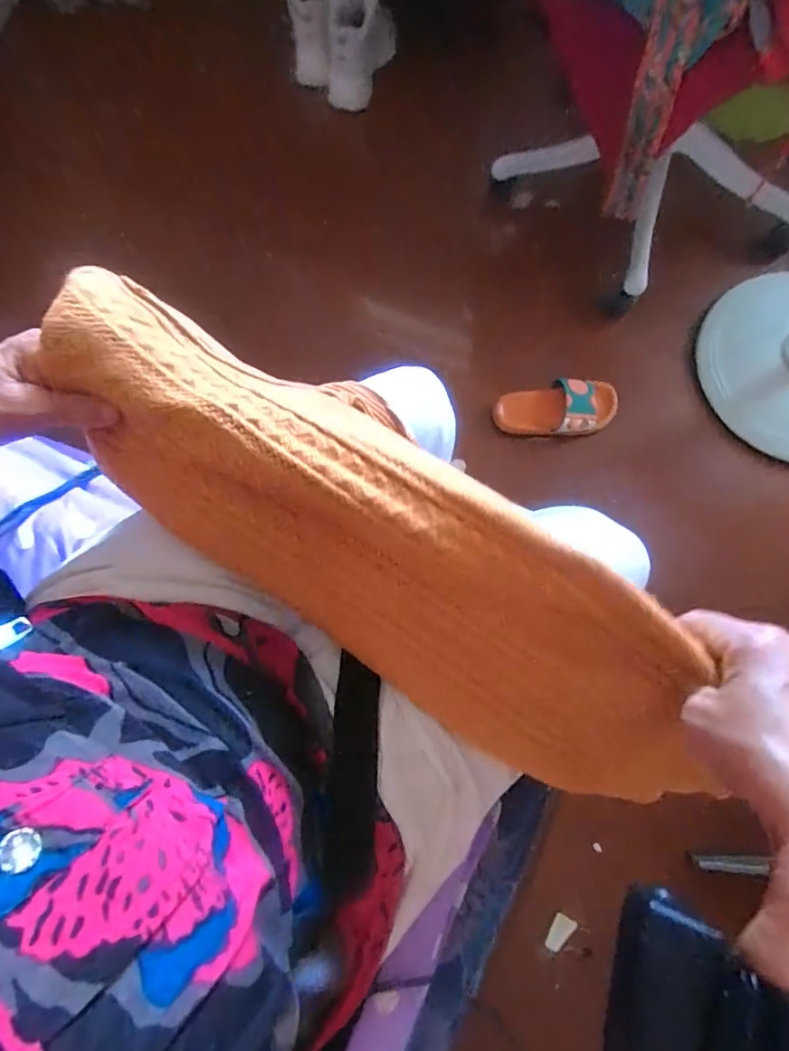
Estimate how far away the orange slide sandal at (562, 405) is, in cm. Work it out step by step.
Edge pixels: (492, 409), (617, 409)
Actual size ≈ 22.9 cm
Size in pixels = 617 - 492 = 125 px
Focal length ≈ 550 px
Distance = focal length · actual size / size in pixels = 550 · 22.9 / 125 = 100.8 cm
